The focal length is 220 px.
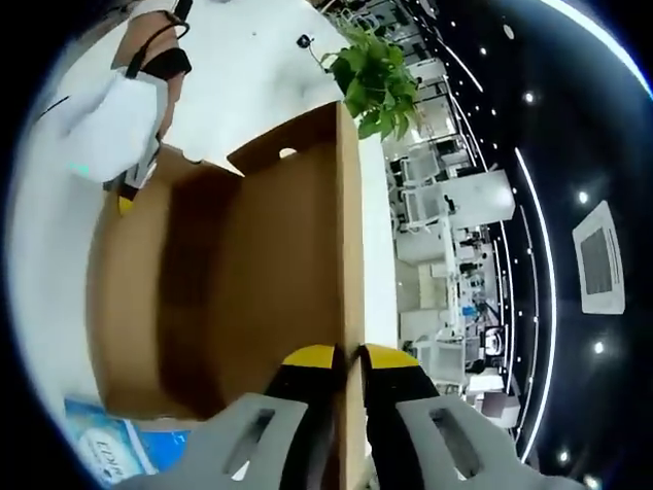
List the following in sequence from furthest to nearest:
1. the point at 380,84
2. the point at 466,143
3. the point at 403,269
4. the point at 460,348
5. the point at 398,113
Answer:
the point at 466,143 > the point at 403,269 > the point at 460,348 > the point at 398,113 > the point at 380,84

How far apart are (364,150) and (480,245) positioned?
4.910 meters

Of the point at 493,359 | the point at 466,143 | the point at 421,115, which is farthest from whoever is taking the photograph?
the point at 421,115

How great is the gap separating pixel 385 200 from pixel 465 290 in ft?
14.558

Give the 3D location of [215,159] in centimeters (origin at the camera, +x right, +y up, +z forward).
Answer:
(-19.3, 14.7, 31.9)

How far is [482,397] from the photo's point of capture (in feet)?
5.849

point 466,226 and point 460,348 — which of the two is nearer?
point 460,348

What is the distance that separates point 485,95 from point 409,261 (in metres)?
4.449

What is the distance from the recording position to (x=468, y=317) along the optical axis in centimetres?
390.2

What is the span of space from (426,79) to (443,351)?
6.981 m

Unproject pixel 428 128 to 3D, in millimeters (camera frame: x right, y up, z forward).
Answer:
(2768, 3264, 4894)

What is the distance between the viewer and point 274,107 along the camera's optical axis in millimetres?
446

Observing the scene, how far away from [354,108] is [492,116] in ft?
17.803

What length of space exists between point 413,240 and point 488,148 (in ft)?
12.837

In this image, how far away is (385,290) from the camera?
76.1 centimetres

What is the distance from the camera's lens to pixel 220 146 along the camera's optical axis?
1.076 feet

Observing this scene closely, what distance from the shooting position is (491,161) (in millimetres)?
3948

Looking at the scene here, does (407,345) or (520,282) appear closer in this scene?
(407,345)

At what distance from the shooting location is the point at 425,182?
266.9 centimetres

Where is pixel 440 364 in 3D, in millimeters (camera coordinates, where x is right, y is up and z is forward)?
(1078, -1166, 1655)

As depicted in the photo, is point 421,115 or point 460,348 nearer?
point 460,348

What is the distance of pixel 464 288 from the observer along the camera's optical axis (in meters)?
4.119

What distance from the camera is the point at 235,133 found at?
35.5 centimetres
